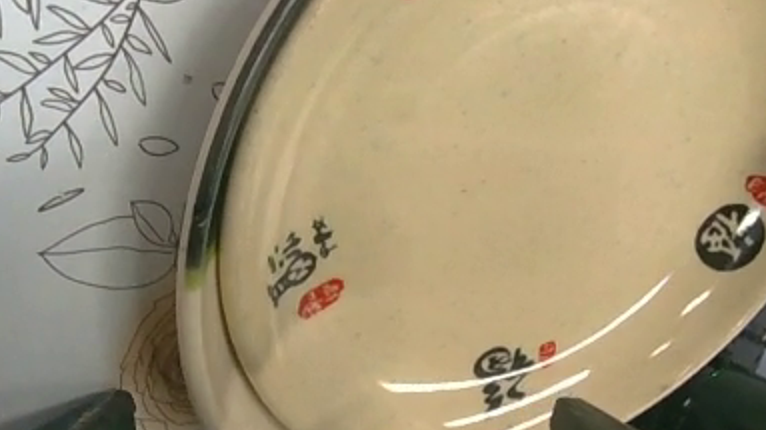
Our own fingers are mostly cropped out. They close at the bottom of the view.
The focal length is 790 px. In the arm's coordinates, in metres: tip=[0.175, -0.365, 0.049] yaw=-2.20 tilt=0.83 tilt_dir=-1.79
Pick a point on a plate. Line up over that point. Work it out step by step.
Plate: pixel (539, 113)
Going straight down, the gripper lands at: (288, 379)
Error right in the image ~ 0.066 m
Error up in the image ~ 0.042 m
Image right, in the arm's axes = (cos(yaw), sin(yaw)) = (cos(-2.20), sin(-2.20)) = (-0.589, -0.808)
Image up, in the arm's axes = (-sin(yaw), cos(yaw)) = (0.808, -0.589)
Move = error right * image right + error up * image up = 0.066 * (-0.589, -0.808) + 0.042 * (0.808, -0.589) = (-0.005, -0.078) m
Goal = tip + move = (0.175, -0.365) + (-0.005, -0.078) = (0.170, -0.443) m
Length of the move = sqrt((-0.005)**2 + (-0.078)**2) = 0.078 m
Lined up before the move (within 0.02 m)? 0.078 >= 0.02, so no
